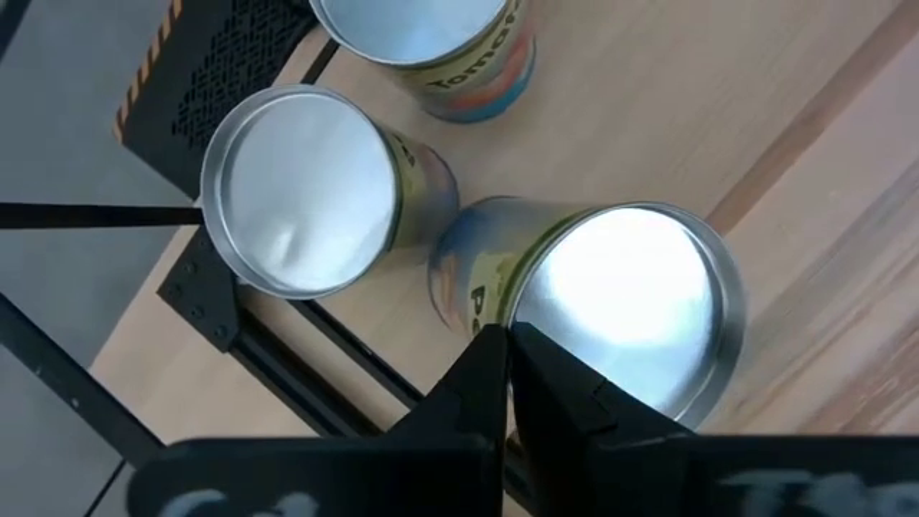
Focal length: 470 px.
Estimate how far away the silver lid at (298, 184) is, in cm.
15.5
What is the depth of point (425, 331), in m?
0.251
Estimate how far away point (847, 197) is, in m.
0.249
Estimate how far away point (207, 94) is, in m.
0.296
